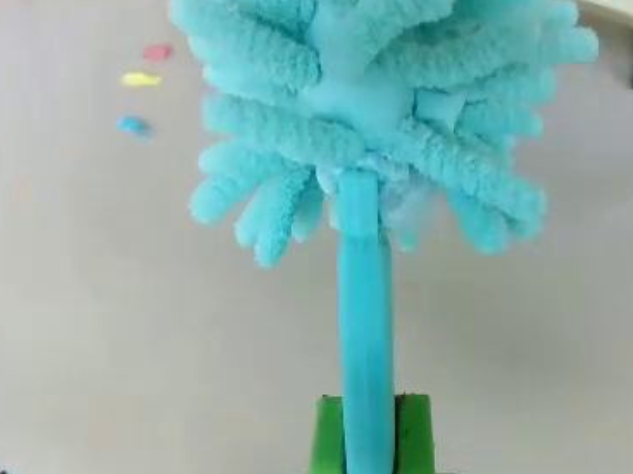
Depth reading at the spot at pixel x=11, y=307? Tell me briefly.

The camera is 0.442 m from the spot at pixel x=11, y=307.

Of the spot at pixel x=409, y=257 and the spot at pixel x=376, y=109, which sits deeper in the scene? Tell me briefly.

The more distant is the spot at pixel x=409, y=257.

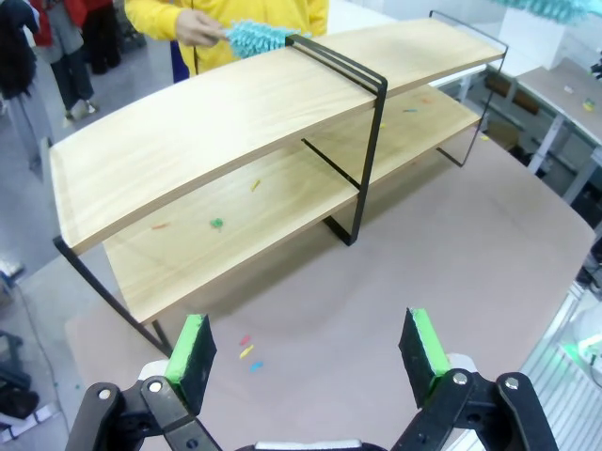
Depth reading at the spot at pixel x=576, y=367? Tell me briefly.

The camera is 0.619 m from the spot at pixel x=576, y=367.

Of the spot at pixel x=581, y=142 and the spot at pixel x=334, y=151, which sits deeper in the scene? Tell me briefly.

The more distant is the spot at pixel x=581, y=142.

